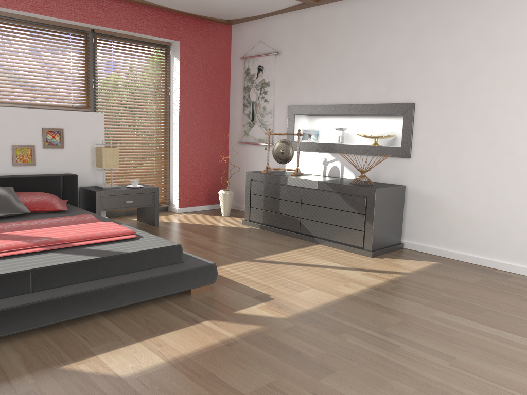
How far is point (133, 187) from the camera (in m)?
4.881
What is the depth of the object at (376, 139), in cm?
468.5
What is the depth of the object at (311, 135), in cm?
529.5
